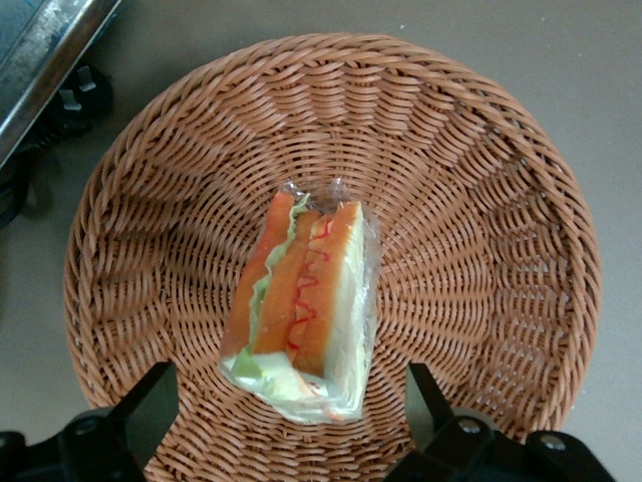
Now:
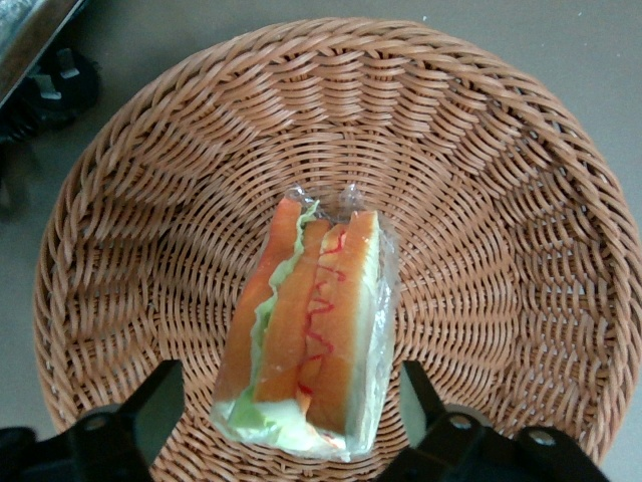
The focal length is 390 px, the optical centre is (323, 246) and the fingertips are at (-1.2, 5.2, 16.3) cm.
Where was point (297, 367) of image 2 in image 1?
[286, 328]
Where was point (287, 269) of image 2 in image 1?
[280, 252]
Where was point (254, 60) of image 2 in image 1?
[248, 73]
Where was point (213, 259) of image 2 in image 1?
[217, 248]
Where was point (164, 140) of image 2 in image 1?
[172, 143]
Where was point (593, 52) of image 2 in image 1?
[556, 52]
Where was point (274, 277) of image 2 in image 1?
[269, 259]
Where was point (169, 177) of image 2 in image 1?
[177, 176]
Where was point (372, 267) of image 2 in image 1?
[354, 249]
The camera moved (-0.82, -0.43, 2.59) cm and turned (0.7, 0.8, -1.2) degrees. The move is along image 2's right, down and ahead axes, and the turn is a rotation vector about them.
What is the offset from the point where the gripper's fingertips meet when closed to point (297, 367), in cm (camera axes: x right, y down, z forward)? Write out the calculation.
Same point in image 1: (286, 328)
Lens distortion: small
Without the rotation = (286, 328) rotated by (-0.7, -0.8, 1.2) degrees = (279, 332)
Parallax in y = 332 - 367 = -35 px
Pixels from centre = 332 - 246 = 86 px
Depth = (focal length * move down - pixels from centre * move ahead) / parallax = (390 * (-0.43) - 86 * 2.59) / (-35) = (-167.7 - 222.74) / (-35) = -390.44 / (-35) = 11.2 cm
Right of the camera = (x - centre x) * depth / focal length = (297 - 323) * 11.2 / 390 = -0.7 cm
Down from the camera = (y - centre y) * depth / focal length = (367 - 246) * 11.2 / 390 = 3.5 cm
Offset = (right, down, depth) - fingertips = (-0.7, 3.5, 11.2) - (-1.2, 5.2, 16.3) = (0.5, -1.7, -5.1) cm
If I closed now, would that point be between the fingertips? no
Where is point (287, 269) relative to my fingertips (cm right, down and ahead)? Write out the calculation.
Same point in image 1: (280, 252)
Lens distortion: small
Without the rotation = (280, 252) rotated by (-0.7, -0.8, 1.2) degrees = (274, 256)
Parallax in x = 274 - 287 = -13 px
Pixels from centre = 274 - 323 = -49 px
Depth = (focal length * move right - pixels from centre * move ahead) / parallax = (390 * (-0.82) - (-49) * 2.59) / (-13) = (-319.8 - (-126.91)) / (-13) = -192.89 / (-13) = 14.8 cm
Right of the camera = (x - centre x) * depth / focal length = (287 - 323) * 14.8 / 390 = -1.4 cm
Down from the camera = (y - centre y) * depth / focal length = (269 - 246) * 14.8 / 390 = 0.9 cm
Offset = (right, down, depth) - fingertips = (-1.4, 0.9, 14.8) - (-1.2, 5.2, 16.3) = (-0.2, -4.3, -1.5) cm
If I closed now, would that point be between the fingertips? no
